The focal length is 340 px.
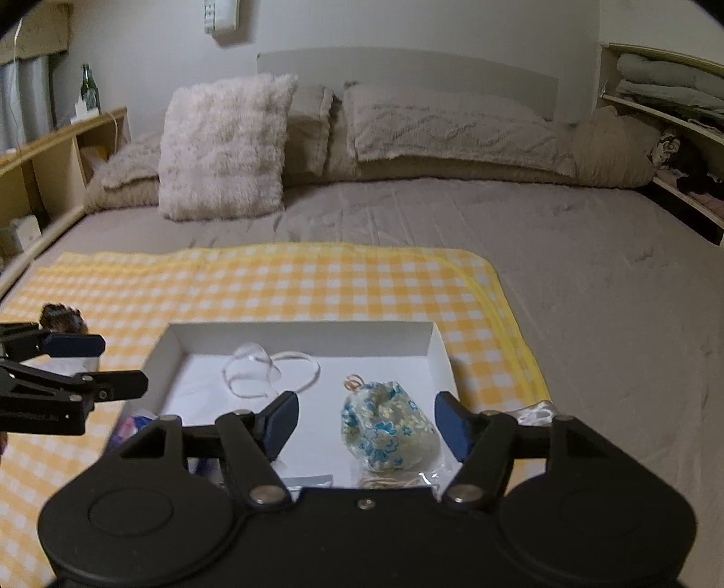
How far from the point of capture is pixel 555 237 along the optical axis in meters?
0.620

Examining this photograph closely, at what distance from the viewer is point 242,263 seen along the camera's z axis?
1.775ft

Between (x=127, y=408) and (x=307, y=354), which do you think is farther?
(x=307, y=354)

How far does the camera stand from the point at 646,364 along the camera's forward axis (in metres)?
0.348

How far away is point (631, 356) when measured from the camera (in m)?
0.363

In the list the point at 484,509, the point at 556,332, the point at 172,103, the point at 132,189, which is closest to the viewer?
the point at 484,509

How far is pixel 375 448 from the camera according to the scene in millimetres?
250

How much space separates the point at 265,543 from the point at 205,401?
0.330 metres

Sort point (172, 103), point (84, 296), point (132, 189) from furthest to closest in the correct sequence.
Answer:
point (132, 189)
point (172, 103)
point (84, 296)

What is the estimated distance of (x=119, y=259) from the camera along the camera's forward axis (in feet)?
1.849

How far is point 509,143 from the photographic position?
0.818 m

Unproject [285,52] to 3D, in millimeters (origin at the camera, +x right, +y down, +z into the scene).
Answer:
(-289, -897, 871)

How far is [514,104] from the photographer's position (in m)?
0.917

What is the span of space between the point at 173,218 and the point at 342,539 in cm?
86.4

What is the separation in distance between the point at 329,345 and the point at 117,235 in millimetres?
696

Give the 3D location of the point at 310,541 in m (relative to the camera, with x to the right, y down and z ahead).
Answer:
(-0.009, 0.036, 0.044)

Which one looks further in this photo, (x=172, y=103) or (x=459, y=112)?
(x=459, y=112)

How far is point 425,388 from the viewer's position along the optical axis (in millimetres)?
346

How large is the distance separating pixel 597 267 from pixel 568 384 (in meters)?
0.327

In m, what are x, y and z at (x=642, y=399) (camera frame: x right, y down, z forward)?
(0.338, 0.106, 0.307)

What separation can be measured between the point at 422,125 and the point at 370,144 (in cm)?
15.6

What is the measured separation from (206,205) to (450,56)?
38.55 inches

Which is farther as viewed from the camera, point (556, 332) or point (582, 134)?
point (582, 134)
